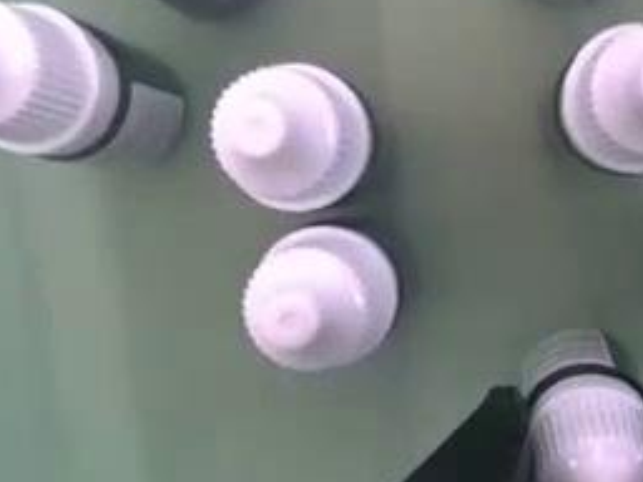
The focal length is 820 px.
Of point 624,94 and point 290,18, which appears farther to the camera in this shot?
point 290,18

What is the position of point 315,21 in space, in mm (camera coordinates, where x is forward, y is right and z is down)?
(134, 0, -34)

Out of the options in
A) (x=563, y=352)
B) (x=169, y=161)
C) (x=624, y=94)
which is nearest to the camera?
(x=624, y=94)

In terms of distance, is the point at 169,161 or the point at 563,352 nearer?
the point at 563,352

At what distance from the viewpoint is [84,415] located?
5.76 inches

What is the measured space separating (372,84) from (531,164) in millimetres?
28

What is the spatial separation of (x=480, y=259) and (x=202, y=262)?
0.046 metres

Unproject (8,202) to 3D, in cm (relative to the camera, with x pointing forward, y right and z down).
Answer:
(14.6, -4.9, -0.6)

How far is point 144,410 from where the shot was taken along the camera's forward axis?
144 mm

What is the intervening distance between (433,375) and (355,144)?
5.1 centimetres

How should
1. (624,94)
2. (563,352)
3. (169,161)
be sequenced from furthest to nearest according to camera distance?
(169,161) → (563,352) → (624,94)

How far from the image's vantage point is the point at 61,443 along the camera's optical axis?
148 millimetres

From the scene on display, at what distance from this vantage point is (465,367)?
13.3 cm

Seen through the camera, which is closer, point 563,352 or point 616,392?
point 616,392

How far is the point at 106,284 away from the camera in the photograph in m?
0.144

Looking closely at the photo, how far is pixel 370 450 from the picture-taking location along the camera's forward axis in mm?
137

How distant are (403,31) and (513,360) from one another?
56 millimetres

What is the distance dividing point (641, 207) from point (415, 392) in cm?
4.8

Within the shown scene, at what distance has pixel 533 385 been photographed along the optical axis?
0.361 feet

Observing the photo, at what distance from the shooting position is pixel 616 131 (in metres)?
0.087

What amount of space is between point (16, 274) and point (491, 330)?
0.079m

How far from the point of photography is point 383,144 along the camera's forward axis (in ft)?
0.437

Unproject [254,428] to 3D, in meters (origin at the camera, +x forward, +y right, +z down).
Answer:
(0.141, -0.011, 0.032)
